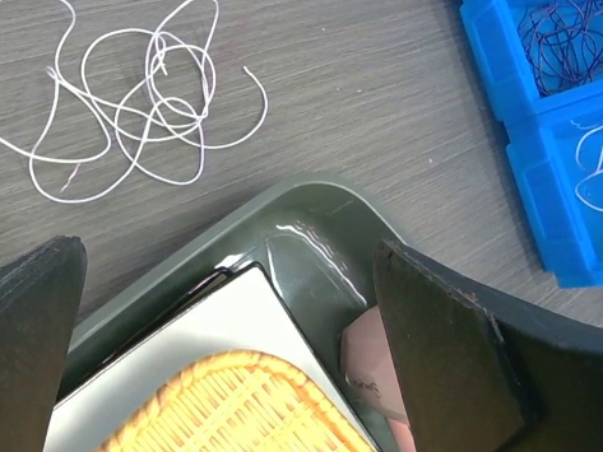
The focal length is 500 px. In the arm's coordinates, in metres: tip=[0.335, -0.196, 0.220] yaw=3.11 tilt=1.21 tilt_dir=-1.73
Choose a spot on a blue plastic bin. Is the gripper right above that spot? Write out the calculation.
Blue plastic bin: pixel (588, 246)
Going straight down, the gripper lands at: (147, 295)
Offset right in the image ≈ 0.369 m
Offset up in the image ≈ 0.051 m
Image right, in the arm's axes = (cos(yaw), sin(yaw)) = (cos(3.11), sin(3.11)) = (-1.000, 0.032)
Image up, in the arm's axes = (-sin(yaw), cos(yaw)) = (-0.032, -1.000)
Move = offset right × image right + offset up × image up = 0.369 × (-1.000, 0.032) + 0.051 × (-0.032, -1.000) = (-0.371, -0.039) m
Target = tip + move = (0.335, -0.196) + (-0.371, -0.039) = (-0.036, -0.235) m
Distance to move = √((-0.371)² + (-0.039)²) = 0.373 m
Lined up (within 0.02 m)? 0.373 ≥ 0.02, so no
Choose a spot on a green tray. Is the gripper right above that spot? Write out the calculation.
Green tray: pixel (312, 229)
Going straight down, the gripper lands at: (147, 295)
Offset right in the image ≈ 0.130 m
Offset up in the image ≈ 0.057 m
Image right, in the arm's axes = (cos(yaw), sin(yaw)) = (cos(3.11), sin(3.11)) = (-1.000, 0.032)
Image up, in the arm's axes = (-sin(yaw), cos(yaw)) = (-0.032, -1.000)
Move = offset right × image right + offset up × image up = 0.130 × (-1.000, 0.032) + 0.057 × (-0.032, -1.000) = (-0.132, -0.053) m
Target = tip + move = (0.335, -0.196) + (-0.132, -0.053) = (0.203, -0.249) m
Distance to move = √((-0.132)² + (-0.053)²) = 0.142 m
Lined up (within 0.02 m)? 0.142 ≥ 0.02, so no
